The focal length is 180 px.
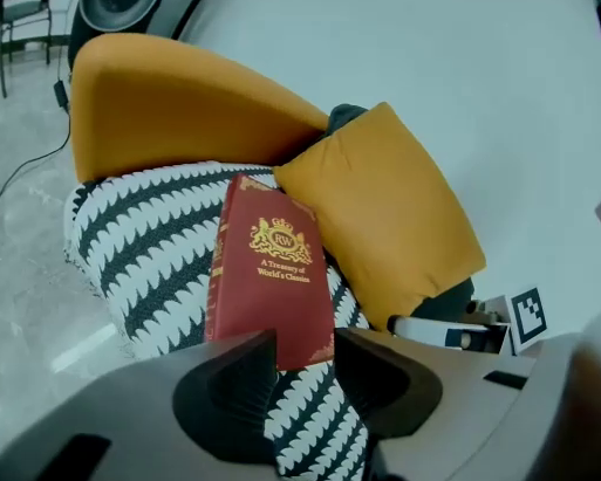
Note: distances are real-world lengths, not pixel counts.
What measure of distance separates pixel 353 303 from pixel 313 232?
19.5 cm

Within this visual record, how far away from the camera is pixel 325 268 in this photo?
0.283 m

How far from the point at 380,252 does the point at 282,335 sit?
0.824ft

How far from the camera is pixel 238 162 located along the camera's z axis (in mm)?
363

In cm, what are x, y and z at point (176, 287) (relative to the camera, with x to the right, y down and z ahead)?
(-14.3, 5.3, 17.6)

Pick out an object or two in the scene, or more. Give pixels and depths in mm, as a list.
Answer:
- book [268,287]: 200 mm

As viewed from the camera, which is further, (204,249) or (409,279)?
(409,279)

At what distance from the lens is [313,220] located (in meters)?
0.328

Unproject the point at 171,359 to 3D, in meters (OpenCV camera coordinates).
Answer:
(-0.049, 0.044, 0.050)

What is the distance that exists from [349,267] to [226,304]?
0.855ft

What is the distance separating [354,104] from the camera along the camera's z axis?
17.05 inches

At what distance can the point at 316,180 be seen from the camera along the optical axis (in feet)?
1.193

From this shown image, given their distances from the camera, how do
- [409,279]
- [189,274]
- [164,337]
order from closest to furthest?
[164,337]
[189,274]
[409,279]

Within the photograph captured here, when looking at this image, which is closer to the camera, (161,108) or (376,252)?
(161,108)

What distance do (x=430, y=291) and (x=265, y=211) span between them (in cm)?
38.1

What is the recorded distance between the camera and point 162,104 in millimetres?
151

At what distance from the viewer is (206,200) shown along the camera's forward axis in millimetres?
253

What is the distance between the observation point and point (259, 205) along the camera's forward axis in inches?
9.88
